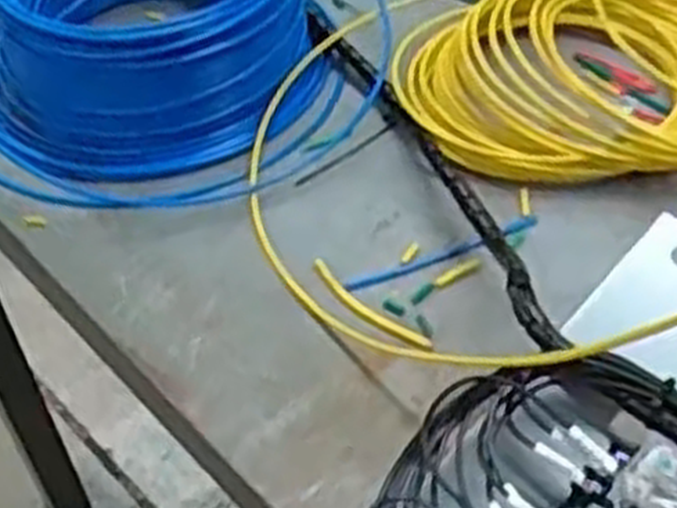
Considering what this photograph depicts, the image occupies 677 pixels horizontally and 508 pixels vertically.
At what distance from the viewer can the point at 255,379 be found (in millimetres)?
481

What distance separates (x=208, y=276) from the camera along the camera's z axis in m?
0.533

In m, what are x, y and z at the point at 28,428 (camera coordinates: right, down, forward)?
(-0.308, 0.173, 1.048)

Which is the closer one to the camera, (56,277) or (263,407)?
(263,407)

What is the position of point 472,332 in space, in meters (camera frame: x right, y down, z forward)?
(0.061, 0.037, 0.498)

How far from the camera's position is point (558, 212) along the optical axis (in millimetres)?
551

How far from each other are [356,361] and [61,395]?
0.817 m

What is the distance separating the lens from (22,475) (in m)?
1.083

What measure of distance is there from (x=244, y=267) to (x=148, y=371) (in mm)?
77

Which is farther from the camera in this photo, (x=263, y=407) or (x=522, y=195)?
(x=522, y=195)

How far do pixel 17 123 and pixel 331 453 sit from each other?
0.923 ft

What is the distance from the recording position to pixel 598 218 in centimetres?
54.9

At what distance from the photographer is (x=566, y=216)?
549mm

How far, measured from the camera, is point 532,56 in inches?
23.24

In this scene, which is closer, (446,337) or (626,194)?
(446,337)

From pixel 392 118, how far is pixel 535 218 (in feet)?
0.342

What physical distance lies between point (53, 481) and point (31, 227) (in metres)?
0.604

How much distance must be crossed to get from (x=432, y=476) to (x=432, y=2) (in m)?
0.358

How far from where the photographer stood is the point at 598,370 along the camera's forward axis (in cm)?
40.4

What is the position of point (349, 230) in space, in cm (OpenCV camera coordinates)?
(0.5, -1.1, 54.6)

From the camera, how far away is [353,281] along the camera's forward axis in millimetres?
520
